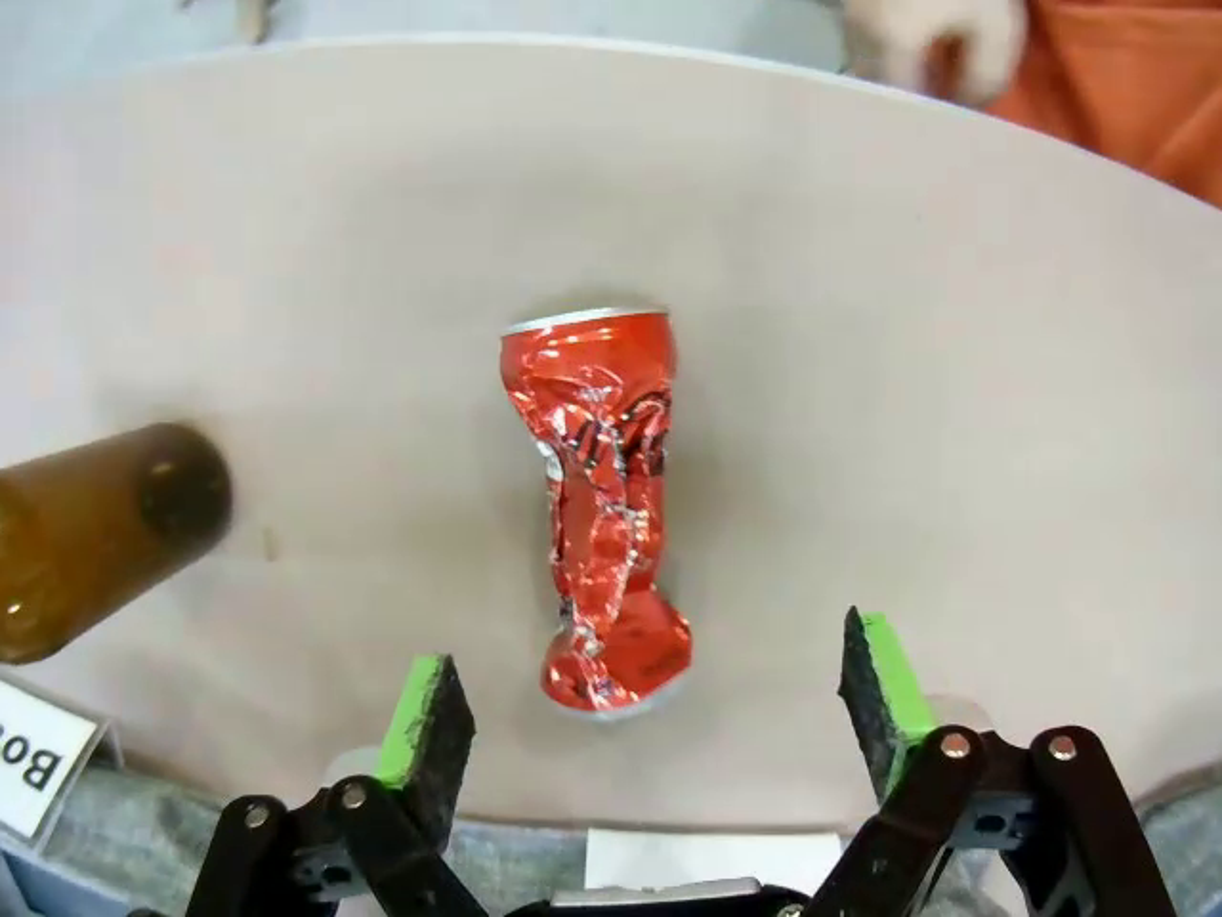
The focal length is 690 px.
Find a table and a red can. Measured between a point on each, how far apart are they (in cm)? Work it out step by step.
Table: pixel (953, 383), depth ~ 22.9 cm
Red can: pixel (602, 505), depth ~ 19.0 cm
Offset across the image ~ 13.3 cm
Depth offset = 22.9 - 19.0 = 3.9 cm
Straight-line distance = sqrt(offset across the image**2 + depth offset**2) = sqrt(13.3**2 + 3.9**2) = 13.9 cm
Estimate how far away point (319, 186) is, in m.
0.212
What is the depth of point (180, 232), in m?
0.212
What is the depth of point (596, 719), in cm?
25.2
